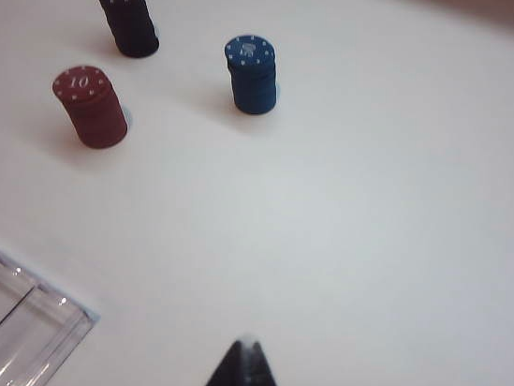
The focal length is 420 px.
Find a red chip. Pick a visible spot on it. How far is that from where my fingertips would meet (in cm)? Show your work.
Where the fingertips would meet: pixel (246, 342), depth ≈ 9.6 cm
Red chip: pixel (84, 89), depth ≈ 32.2 cm
Ahead = object depth − fingertip depth = 32.2 − 9.6 = 22.6 cm
Right of the fingertips ≈ -14.3 cm
Down from the fingertips ≈ -10.3 cm
Total distance = √(ahead² + right² + down²) = √(22.6² + (-14.3)² + (-10.3)²) = 28.7 cm
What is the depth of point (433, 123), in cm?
38.7
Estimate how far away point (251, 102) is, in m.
0.38
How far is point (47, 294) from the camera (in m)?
0.28
